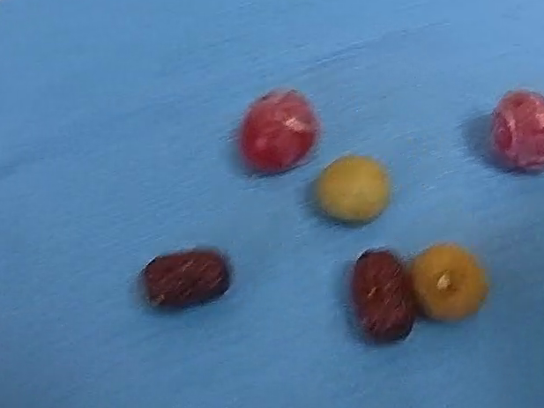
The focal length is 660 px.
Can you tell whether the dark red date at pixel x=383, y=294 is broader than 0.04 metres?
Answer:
No
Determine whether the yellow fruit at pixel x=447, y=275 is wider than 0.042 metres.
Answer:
No
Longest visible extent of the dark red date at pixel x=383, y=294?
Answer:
About 0.033 metres.
